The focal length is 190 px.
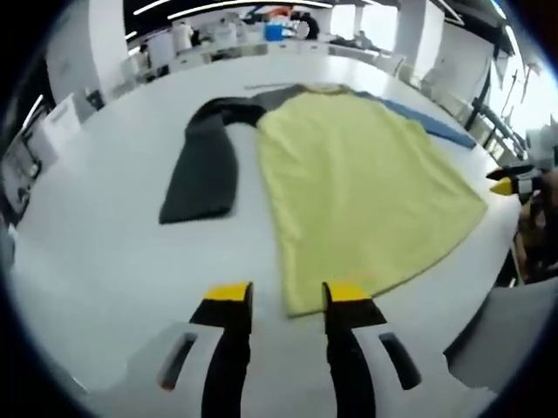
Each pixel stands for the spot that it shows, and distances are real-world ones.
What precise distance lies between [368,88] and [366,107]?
0.669 feet

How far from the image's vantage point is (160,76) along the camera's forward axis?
7.794 ft

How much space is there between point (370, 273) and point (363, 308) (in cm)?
6.4

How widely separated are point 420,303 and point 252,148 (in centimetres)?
26.0

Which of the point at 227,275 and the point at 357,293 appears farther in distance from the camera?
the point at 227,275

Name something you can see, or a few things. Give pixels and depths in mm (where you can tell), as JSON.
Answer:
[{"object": "blue sleeve", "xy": [427, 122], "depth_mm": 337}, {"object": "white table", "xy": [105, 261]}, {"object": "dark grey sleeve", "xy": [205, 170], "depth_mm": 202}]

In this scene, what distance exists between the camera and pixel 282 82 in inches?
15.94

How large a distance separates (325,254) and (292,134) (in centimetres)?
17.0

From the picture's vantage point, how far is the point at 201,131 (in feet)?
0.796

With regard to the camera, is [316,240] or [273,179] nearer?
[316,240]

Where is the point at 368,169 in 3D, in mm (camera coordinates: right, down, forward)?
(103, -44, 211)

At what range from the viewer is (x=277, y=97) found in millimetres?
324

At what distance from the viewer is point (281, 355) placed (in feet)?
0.333

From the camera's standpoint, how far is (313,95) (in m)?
0.342

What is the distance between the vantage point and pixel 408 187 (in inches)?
7.73

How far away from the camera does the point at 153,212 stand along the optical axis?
0.170m

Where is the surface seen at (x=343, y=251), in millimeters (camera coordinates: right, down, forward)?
(50, 40, 152)

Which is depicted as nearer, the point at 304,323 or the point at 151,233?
the point at 304,323
